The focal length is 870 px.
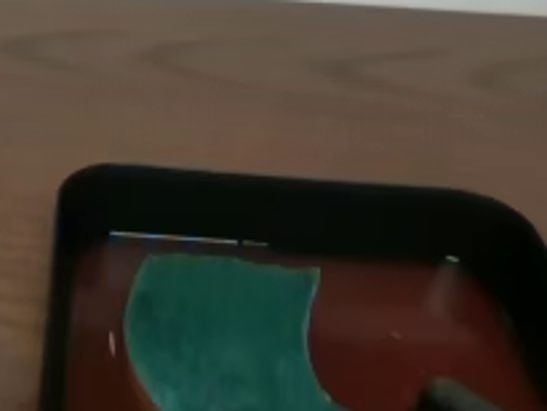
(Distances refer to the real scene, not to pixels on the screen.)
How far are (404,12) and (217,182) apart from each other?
12.00 inches

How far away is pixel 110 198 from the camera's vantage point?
1.199ft

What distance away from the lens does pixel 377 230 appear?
38.6 centimetres

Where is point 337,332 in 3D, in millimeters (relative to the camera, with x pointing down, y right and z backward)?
(47, 22, -346)

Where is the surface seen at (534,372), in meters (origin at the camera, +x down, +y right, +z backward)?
(0.060, 0.092, -0.353)

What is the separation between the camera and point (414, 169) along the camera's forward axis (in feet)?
1.50

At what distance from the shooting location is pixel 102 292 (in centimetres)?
33.9

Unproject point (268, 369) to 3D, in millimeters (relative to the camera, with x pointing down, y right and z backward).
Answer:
(54, -3, -304)

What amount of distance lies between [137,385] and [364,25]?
36.7 cm

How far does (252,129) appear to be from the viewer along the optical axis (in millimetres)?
463

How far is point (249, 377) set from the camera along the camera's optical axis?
0.987ft

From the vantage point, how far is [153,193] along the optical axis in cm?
36.7

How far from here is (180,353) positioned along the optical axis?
304 mm

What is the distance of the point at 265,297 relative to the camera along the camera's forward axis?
1.096 feet

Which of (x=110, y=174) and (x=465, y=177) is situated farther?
(x=465, y=177)

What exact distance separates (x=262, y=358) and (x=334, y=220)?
91mm

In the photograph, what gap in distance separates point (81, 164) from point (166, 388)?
15.5cm

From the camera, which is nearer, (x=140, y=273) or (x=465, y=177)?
(x=140, y=273)

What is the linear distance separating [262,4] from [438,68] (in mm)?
126

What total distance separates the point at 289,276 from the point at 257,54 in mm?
221
